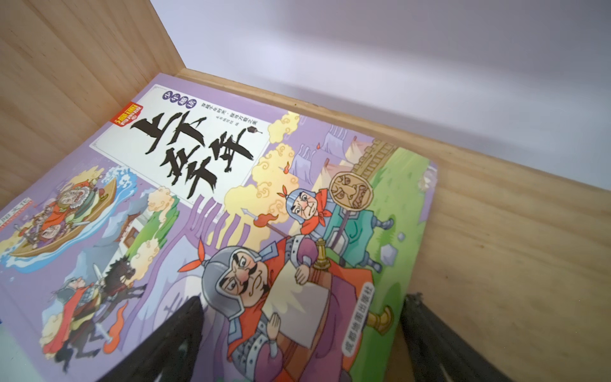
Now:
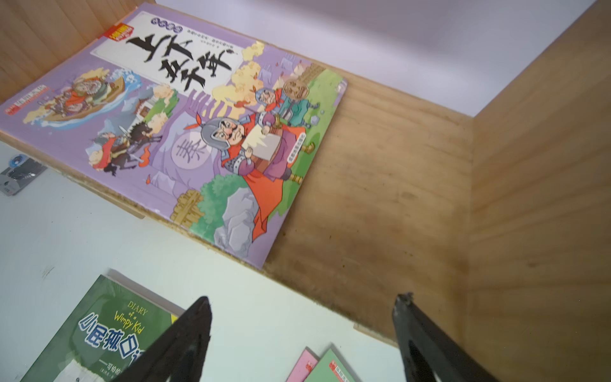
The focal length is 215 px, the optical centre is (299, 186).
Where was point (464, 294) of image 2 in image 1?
out of view
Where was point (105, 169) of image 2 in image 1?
[57, 356]
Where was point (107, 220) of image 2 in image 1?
hidden
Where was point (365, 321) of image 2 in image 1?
out of view
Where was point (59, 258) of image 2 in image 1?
hidden
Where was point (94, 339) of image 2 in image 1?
out of view
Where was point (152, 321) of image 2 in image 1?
out of view
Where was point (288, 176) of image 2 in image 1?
out of view
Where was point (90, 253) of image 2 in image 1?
hidden
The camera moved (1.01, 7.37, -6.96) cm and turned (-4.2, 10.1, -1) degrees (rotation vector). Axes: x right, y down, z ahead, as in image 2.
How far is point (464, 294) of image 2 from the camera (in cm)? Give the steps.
Same point in image 1: out of view, so can't triangulate
Depth: about 13.9 cm
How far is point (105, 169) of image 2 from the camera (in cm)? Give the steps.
Same point in image 1: (57, 356)
Lens distortion: small, but non-square pixels can throw off triangulation
Depth: about 14.9 cm
